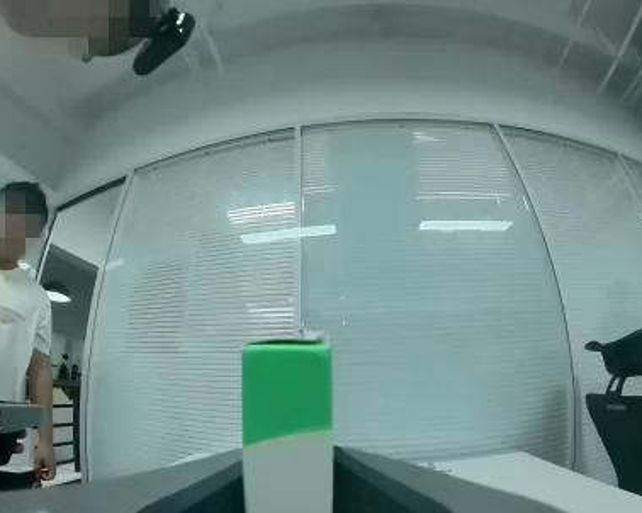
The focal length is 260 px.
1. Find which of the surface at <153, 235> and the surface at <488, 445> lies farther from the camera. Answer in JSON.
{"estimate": "surface at <153, 235>"}
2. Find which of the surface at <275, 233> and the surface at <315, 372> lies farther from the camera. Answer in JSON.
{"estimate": "surface at <275, 233>"}
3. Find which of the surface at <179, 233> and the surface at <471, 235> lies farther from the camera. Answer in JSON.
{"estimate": "surface at <179, 233>"}
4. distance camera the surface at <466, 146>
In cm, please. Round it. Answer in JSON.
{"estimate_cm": 119}
